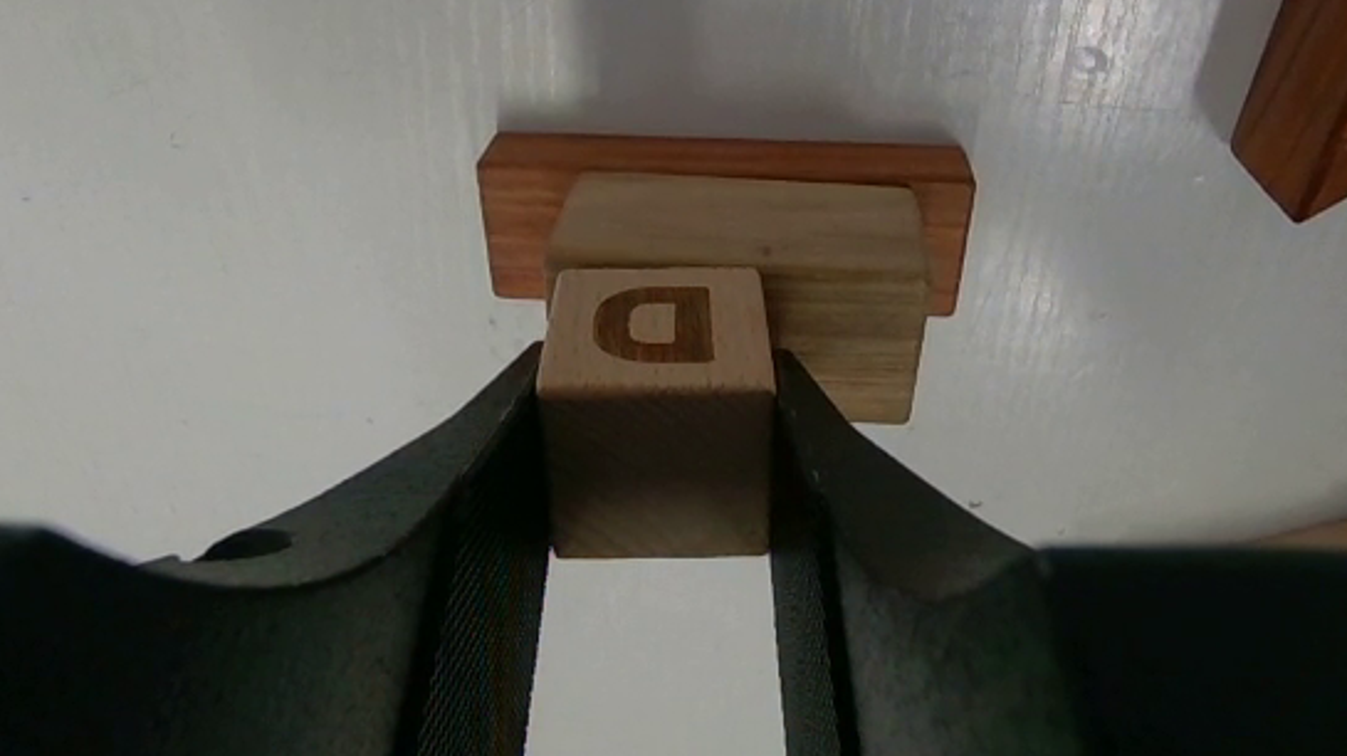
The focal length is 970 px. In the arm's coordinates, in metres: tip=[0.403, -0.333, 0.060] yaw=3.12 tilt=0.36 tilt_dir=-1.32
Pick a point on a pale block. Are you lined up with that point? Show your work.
Pale block: at (653, 379)
Spot straight below the gripper: (664, 363)
Error right in the image ≈ 0.003 m
Error up in the image ≈ 0.014 m
Image right, in the arm's axes = (cos(yaw), sin(yaw)) = (cos(3.12), sin(3.12)) = (-1.000, 0.022)
Image up, in the arm's axes = (-sin(yaw), cos(yaw)) = (-0.022, -1.000)
Move = error right × image right + error up × image up = 0.003 × (-1.000, 0.022) + 0.014 × (-0.022, -1.000) = (-0.003, -0.014) m
Target = tip + move = (0.403, -0.333) + (-0.003, -0.014) = (0.400, -0.347) m
Distance to move = √((-0.003)² + (-0.014)²) = 0.014 m
Lined up (within 0.02 m)? 0.014 < 0.02, so yes
